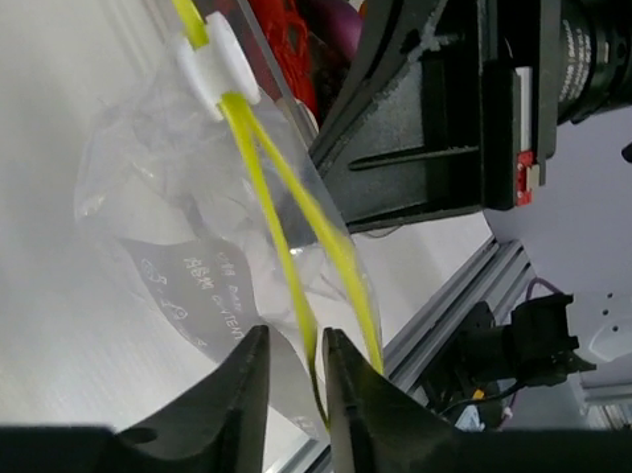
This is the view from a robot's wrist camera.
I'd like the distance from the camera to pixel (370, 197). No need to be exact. From where the picture was taken, pixel (370, 197) is about 19 cm away.
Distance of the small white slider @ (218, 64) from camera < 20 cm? Yes.
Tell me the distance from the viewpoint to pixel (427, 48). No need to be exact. The z-distance from the camera to pixel (427, 48) is 18 cm.
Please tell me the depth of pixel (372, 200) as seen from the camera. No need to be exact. The camera sees pixel (372, 200) at a depth of 19 cm.
